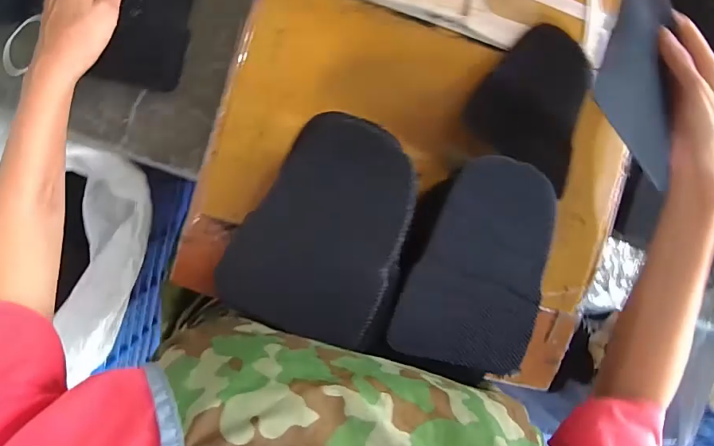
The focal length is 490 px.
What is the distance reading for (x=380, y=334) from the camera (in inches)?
13.10

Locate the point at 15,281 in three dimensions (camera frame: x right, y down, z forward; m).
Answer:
(-0.242, 0.051, 0.290)

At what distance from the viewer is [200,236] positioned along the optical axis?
0.388 m

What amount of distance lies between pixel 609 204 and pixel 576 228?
0.043 m

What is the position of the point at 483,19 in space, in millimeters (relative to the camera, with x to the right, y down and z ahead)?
(112, -165, 378)

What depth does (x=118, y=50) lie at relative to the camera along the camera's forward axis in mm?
381

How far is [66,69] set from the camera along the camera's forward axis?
0.295 metres

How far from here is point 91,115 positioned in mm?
393

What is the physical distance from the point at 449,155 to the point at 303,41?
15.0 centimetres

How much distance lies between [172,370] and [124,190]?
1.007 feet

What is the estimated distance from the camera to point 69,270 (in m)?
0.541

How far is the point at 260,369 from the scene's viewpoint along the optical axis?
233mm

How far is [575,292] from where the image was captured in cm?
41.7

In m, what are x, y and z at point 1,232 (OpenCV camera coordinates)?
(-0.249, 0.015, 0.282)

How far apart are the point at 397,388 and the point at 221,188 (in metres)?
0.217

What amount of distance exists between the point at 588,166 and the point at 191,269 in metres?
0.355

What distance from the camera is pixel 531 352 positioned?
424 mm
